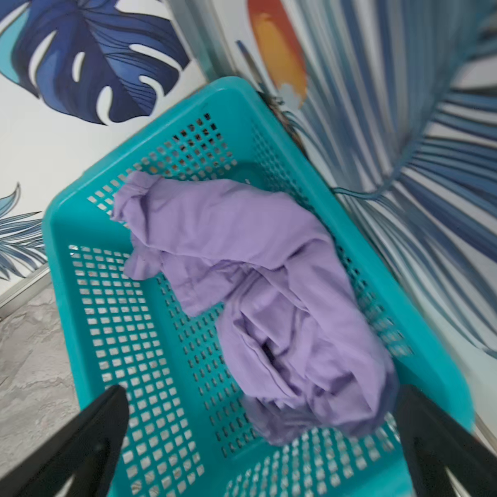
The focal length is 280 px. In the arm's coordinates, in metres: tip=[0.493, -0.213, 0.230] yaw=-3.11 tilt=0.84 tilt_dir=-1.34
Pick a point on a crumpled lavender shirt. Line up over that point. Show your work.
Crumpled lavender shirt: pixel (259, 301)
Where the gripper would land: (305, 374)
Gap right in the picture ≈ -0.038 m
Gap up in the picture ≈ 0.056 m
Picture right, in the arm's axes = (cos(yaw), sin(yaw)) = (cos(-3.11), sin(-3.11)) = (-1.000, -0.032)
Picture up, in the arm's axes = (-sin(yaw), cos(yaw)) = (0.032, -1.000)
Move = gap right × picture right + gap up × picture up = -0.038 × (-1.000, -0.032) + 0.056 × (0.032, -1.000) = (0.040, -0.055) m
Target = tip + move = (0.493, -0.213) + (0.040, -0.055) = (0.533, -0.268) m
Distance to move = √(0.040² + (-0.055)²) = 0.068 m
Lined up before the move (within 0.02 m)? 0.068 ≥ 0.02, so no
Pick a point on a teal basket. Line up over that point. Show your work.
Teal basket: pixel (121, 327)
Where the gripper would land: (305, 374)
Gap right in the picture ≈ -0.189 m
Gap up in the picture ≈ 0.037 m
Picture right, in the arm's axes = (cos(yaw), sin(yaw)) = (cos(-3.11), sin(-3.11)) = (-1.000, -0.032)
Picture up, in the arm's axes = (-sin(yaw), cos(yaw)) = (0.032, -1.000)
Move = gap right × picture right + gap up × picture up = -0.189 × (-1.000, -0.032) + 0.037 × (0.032, -1.000) = (0.190, -0.031) m
Target = tip + move = (0.493, -0.213) + (0.190, -0.031) = (0.683, -0.244) m
Distance to move = √(0.190² + (-0.031)²) = 0.193 m
Lined up before the move (within 0.02 m)? 0.193 ≥ 0.02, so no
